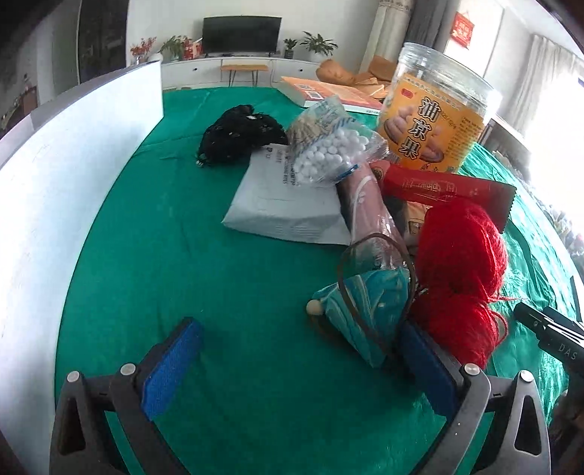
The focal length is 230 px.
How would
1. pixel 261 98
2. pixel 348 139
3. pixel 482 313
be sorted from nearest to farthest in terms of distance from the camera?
pixel 482 313 → pixel 348 139 → pixel 261 98

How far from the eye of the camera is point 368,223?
0.469 ft

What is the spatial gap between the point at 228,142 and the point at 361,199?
5.11 inches

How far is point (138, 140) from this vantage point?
9.09 inches

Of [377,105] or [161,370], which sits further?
[377,105]

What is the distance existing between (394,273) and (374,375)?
0.061 m

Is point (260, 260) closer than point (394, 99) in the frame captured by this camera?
Yes

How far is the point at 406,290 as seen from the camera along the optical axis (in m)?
0.100

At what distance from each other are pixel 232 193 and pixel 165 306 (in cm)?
10.9

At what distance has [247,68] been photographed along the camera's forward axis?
6.507 feet

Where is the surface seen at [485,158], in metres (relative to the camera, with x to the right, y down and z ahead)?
(0.605, -0.265, 0.510)

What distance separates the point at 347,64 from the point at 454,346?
315.8 cm

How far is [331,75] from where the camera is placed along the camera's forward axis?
175.8cm

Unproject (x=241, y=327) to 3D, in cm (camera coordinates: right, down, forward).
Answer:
(-2.8, 4.9, 11.9)

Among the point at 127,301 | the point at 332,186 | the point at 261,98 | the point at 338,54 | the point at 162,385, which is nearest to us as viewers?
the point at 162,385

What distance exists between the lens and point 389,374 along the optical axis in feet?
0.356

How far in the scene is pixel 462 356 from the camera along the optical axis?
7.8 centimetres

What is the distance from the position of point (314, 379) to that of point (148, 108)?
14.34 inches

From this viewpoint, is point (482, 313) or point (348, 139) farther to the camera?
point (348, 139)

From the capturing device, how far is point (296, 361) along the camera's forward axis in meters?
0.111

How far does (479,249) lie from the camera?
94 mm

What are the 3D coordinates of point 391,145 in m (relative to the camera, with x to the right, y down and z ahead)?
(0.099, -0.094, 0.206)

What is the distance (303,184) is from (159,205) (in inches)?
4.77
